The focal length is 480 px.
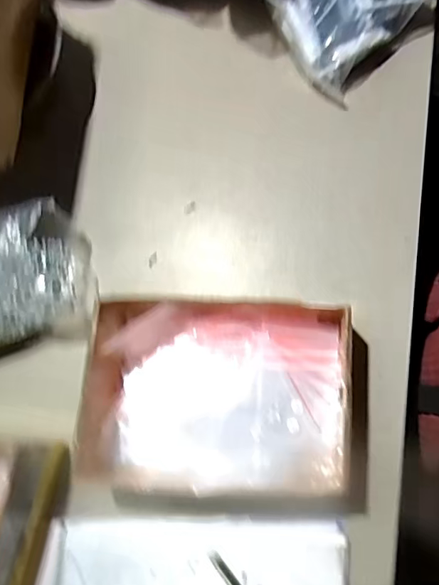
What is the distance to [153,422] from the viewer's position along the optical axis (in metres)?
0.500

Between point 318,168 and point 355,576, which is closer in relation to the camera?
point 355,576

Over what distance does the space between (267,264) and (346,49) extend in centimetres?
27.4

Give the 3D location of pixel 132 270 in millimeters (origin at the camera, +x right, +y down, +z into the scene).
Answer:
(-86, -23, 574)

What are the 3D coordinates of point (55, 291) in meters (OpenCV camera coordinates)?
(-0.167, 0.000, 0.581)

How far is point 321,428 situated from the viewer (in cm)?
47.7

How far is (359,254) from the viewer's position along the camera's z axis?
53.7 centimetres

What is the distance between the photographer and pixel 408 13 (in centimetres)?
56.4

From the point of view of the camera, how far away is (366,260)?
53.3cm

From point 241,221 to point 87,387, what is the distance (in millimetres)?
247

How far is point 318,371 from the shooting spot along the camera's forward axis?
1.582 feet

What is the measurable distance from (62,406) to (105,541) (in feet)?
0.466

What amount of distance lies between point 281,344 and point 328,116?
299 millimetres

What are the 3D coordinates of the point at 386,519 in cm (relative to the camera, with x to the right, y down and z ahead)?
(17.3, 23.1, 46.0)

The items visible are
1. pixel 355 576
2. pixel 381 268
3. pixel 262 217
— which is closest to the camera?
pixel 355 576

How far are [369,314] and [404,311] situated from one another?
0.038 m

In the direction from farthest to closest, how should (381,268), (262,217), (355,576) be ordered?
(262,217), (381,268), (355,576)

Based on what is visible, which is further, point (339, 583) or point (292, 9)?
point (292, 9)

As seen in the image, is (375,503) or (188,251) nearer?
(375,503)

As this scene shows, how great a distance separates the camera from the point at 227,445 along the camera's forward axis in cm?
48.1

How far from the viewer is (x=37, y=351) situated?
22.96 inches

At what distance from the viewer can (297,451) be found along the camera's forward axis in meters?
0.475

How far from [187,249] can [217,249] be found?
0.034m
